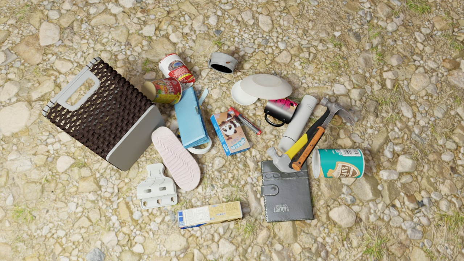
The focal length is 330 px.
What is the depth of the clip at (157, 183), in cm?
110.4
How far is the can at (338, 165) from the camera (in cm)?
110.8
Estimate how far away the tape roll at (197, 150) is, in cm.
115.9
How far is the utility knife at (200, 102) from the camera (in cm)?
122.0
